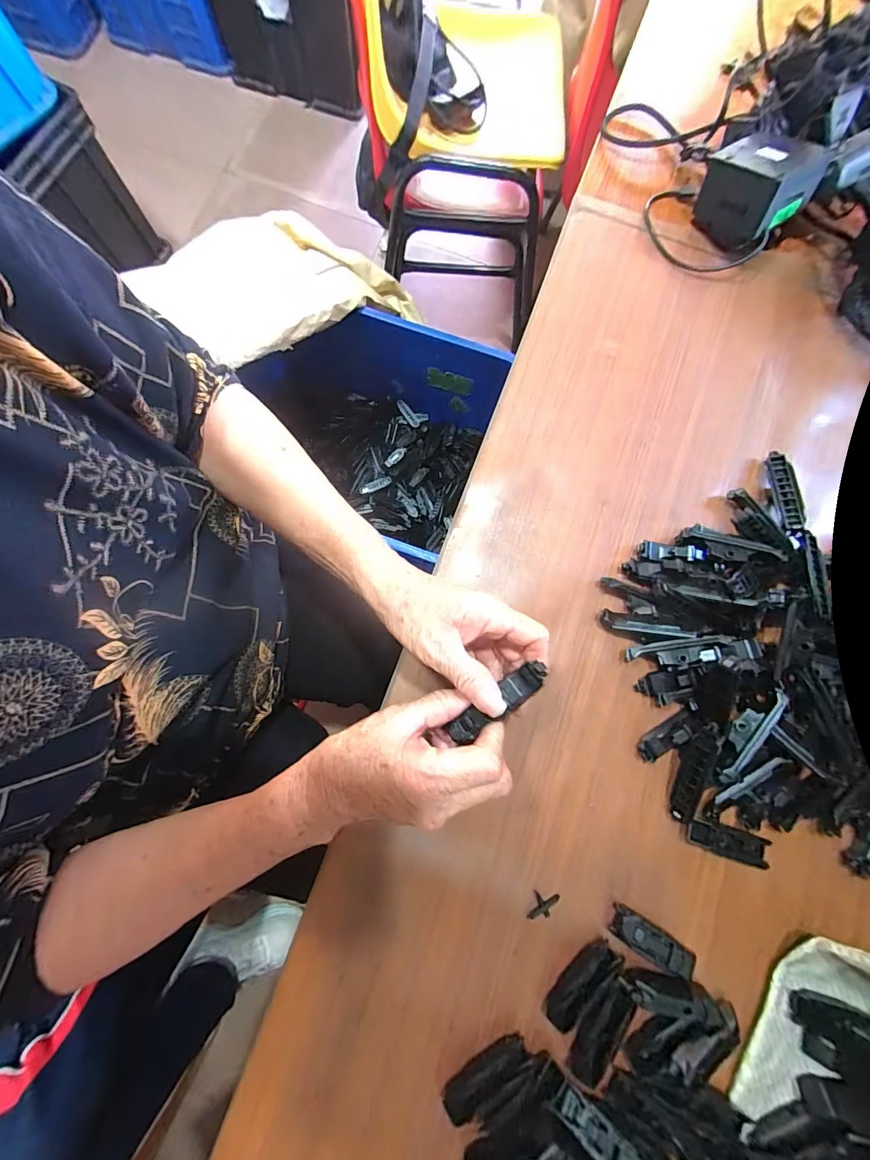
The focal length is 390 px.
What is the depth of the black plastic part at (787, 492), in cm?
36.2
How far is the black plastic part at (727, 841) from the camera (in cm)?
31.2
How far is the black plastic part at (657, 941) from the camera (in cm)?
29.6
